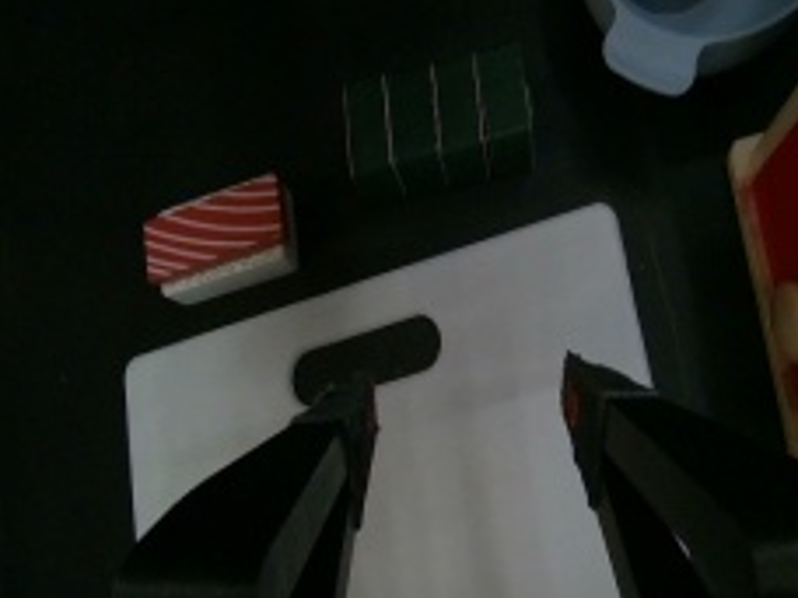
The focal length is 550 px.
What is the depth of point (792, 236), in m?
0.204
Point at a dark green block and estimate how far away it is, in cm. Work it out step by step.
Position in the image: (502, 75)
Edge pixels: (485, 114), (531, 109)
Span in pixels = sqrt((531 - 485)^2 + (114 - 109)^2) = 46 px
Physical span: about 2.0 cm
Depth = focal length * physical span / span in pixels = 550 * 2.0 / 46 = 23.9 cm
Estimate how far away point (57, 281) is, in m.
0.322
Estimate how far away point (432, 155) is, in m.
0.247
